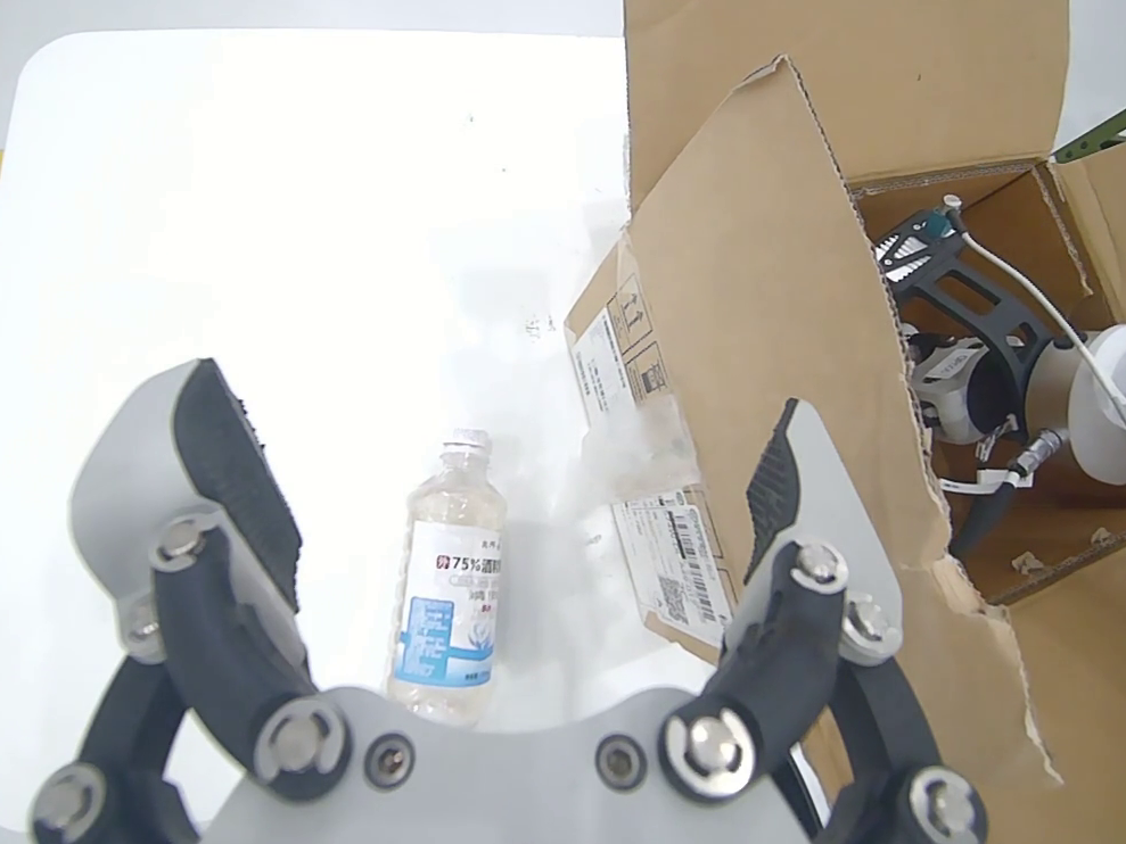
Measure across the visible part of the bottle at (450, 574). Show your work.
Real size ≈ 6.1 cm
Endpoints: (401, 571), (501, 579)
Size in the image = sqrt((501 - 401)^2 + (579 - 571)^2) = 100 px
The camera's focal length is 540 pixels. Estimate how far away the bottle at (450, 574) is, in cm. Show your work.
Depth = focal length * real size / size in the image = 540 * 6.1 / 100 = 32.9 cm
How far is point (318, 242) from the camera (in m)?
0.419
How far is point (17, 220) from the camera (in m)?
0.390
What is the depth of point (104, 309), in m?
0.384
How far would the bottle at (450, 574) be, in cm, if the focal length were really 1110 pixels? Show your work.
Depth = focal length * real size / size in the image = 1110 * 6.1 / 100 = 67.7 cm
